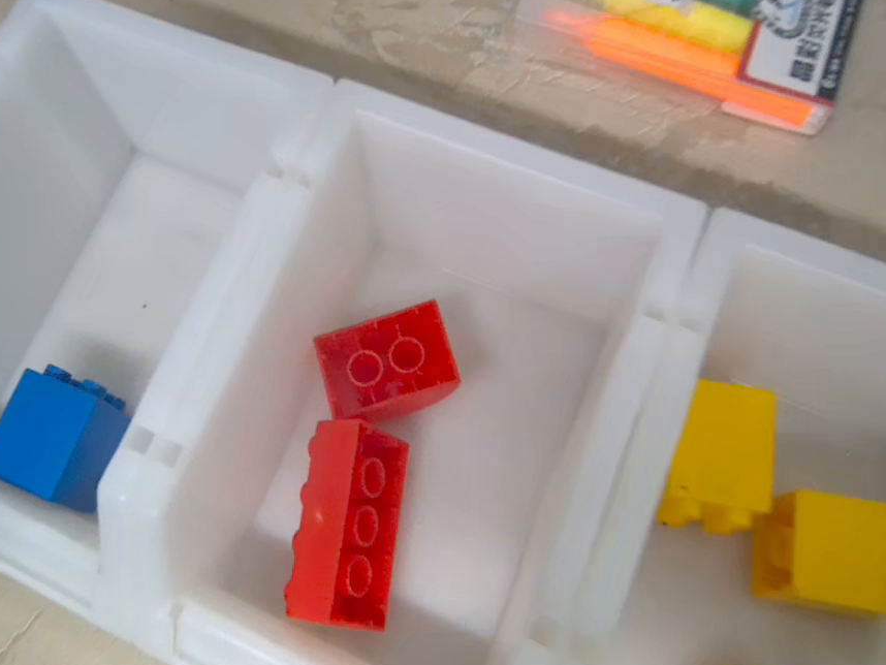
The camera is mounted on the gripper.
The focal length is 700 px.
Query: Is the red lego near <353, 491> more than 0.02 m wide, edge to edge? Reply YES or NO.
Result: YES
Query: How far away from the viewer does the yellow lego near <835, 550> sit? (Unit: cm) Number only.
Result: 21.7
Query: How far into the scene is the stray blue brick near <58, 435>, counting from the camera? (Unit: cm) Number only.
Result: 25.1
